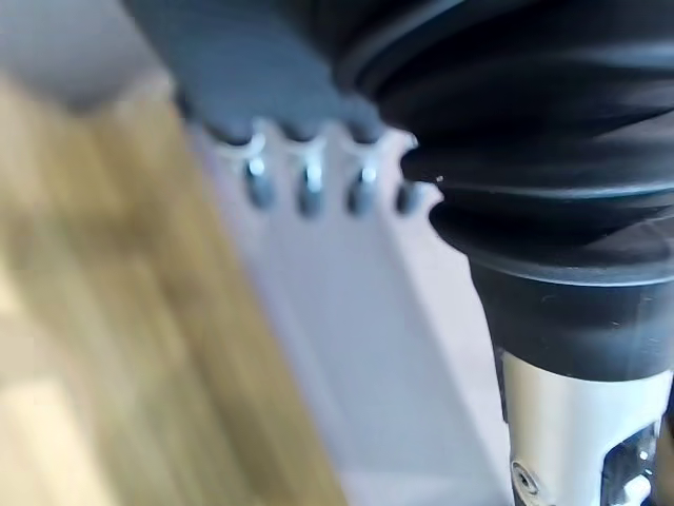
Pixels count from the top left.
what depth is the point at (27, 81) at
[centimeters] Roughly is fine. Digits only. 23
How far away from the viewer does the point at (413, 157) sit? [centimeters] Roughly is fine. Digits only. 7
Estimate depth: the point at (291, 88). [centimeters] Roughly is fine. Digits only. 9
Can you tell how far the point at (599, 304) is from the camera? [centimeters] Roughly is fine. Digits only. 7
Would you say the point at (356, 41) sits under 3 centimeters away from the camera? No
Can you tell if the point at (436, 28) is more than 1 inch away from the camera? Yes
